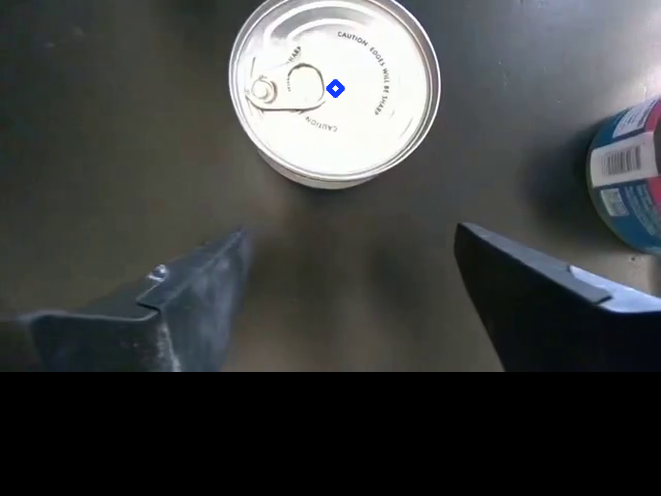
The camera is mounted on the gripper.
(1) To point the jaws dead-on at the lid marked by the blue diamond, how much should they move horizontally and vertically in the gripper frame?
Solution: 0.9 centimetres to the left, then 4.6 centimetres up
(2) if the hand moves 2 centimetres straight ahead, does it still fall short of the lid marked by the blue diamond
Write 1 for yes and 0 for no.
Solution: 1
